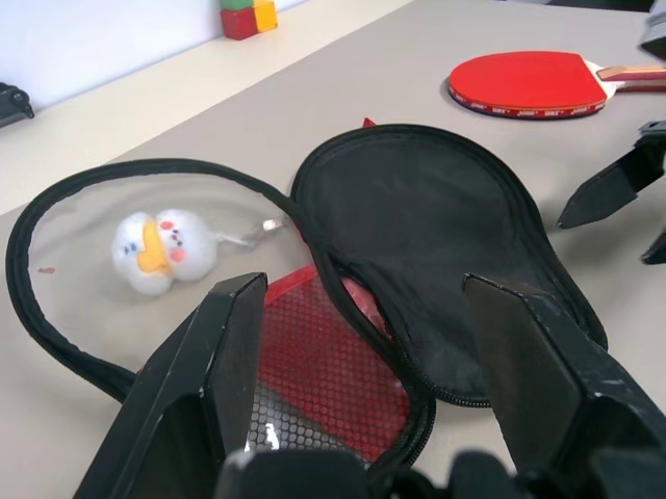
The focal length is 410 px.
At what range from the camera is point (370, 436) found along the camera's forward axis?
0.19 m

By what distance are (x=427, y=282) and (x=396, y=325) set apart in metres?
0.04

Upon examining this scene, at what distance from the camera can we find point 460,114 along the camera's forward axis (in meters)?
0.40

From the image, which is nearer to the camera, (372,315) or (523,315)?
(523,315)

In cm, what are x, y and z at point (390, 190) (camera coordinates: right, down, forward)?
(4.6, -4.7, 31.2)

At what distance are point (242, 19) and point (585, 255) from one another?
0.60 meters

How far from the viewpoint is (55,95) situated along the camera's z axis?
49.8 cm

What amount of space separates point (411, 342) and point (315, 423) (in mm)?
63

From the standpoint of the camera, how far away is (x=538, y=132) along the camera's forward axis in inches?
14.49

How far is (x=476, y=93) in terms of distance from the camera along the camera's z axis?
410 mm

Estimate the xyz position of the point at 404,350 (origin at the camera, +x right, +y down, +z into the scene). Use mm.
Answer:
(38, 51, 211)

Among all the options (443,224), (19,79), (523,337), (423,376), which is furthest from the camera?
(19,79)

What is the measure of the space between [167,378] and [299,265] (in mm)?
213

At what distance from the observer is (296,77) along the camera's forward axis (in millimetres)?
485

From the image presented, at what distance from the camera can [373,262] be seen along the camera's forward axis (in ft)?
0.84

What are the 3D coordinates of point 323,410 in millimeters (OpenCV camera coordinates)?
(-3, 76, 198)

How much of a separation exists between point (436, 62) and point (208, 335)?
19.98 inches

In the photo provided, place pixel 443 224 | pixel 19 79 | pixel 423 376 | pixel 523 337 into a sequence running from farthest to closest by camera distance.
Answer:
pixel 19 79
pixel 443 224
pixel 423 376
pixel 523 337

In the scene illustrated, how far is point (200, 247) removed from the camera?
0.839 ft

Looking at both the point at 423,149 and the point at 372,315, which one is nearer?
the point at 372,315

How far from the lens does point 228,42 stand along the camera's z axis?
618 millimetres

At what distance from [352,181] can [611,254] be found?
0.19 m

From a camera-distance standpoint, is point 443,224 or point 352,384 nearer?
point 352,384
